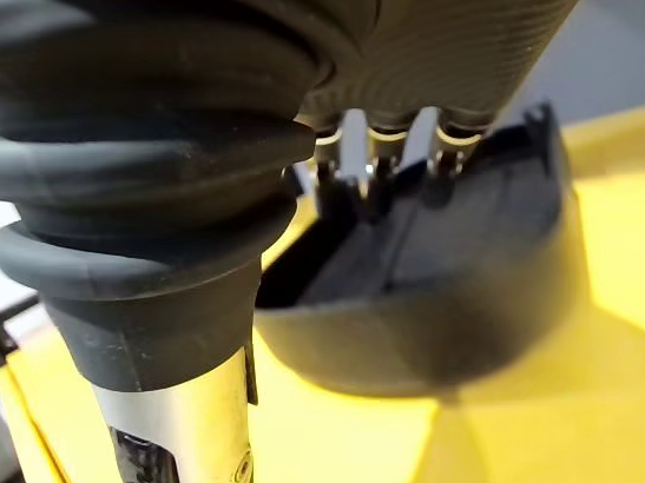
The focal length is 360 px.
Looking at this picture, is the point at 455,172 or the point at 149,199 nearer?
the point at 149,199

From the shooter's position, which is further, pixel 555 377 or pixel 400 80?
pixel 555 377

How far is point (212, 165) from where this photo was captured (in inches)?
2.04

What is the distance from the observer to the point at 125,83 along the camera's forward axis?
46mm

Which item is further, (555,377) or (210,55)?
(555,377)

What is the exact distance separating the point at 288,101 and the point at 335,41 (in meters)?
0.013

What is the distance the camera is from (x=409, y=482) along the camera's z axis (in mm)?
96

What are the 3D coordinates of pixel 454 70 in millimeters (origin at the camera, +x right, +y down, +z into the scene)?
(27, -36, 74)

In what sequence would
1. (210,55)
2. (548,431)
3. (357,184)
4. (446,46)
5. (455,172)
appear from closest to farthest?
(210,55) < (446,46) < (548,431) < (455,172) < (357,184)

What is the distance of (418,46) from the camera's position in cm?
6.9

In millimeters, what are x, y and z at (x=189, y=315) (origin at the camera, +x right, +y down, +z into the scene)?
(-25, 14, 68)

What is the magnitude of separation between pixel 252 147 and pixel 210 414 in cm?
6.5

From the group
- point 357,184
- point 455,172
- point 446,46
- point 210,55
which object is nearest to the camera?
point 210,55

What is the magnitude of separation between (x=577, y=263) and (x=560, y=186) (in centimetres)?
3.5

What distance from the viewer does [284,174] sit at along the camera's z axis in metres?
0.078

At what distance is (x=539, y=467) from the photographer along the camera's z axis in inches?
3.43

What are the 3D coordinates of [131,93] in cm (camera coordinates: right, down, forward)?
(-2.4, -1.9, 4.7)

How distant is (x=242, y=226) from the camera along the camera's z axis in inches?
2.44

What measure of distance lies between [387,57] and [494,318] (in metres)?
0.087

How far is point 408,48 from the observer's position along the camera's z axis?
0.227 ft

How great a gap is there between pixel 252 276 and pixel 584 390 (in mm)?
101

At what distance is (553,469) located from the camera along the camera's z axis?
0.085 metres

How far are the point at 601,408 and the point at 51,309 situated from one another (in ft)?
0.432
